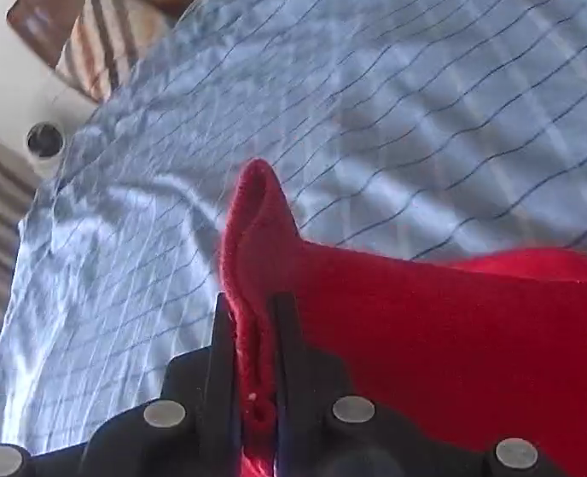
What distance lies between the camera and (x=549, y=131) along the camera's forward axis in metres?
0.345

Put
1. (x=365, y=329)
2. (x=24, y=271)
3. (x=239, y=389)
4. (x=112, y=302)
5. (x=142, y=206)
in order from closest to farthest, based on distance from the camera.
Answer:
1. (x=239, y=389)
2. (x=365, y=329)
3. (x=112, y=302)
4. (x=142, y=206)
5. (x=24, y=271)

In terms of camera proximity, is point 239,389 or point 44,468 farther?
point 239,389

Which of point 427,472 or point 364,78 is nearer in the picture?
point 427,472

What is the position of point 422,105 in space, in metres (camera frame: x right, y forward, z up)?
(0.125, 0.479, 0.124)

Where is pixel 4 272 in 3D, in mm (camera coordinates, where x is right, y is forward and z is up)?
(-1252, 2049, -180)

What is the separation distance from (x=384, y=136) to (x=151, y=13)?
4.545ft

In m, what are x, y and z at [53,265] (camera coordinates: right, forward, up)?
(-0.523, 1.067, -0.070)

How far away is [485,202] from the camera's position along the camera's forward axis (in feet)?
1.162

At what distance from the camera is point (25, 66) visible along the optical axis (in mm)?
1891

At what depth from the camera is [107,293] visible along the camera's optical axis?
30.52 inches

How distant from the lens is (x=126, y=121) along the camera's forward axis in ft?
3.985

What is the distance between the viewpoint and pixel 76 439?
0.568m

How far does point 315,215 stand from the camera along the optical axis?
1.644 ft

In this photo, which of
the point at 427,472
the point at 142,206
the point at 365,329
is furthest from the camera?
the point at 142,206

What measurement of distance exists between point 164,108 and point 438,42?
75.9 cm

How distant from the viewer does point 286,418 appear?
0.269 ft

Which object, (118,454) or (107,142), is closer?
(118,454)

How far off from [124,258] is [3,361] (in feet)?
1.272

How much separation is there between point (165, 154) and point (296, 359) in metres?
0.930

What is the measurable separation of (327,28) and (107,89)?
3.684ft

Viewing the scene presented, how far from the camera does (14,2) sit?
1665 millimetres

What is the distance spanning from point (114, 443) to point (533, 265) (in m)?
0.274
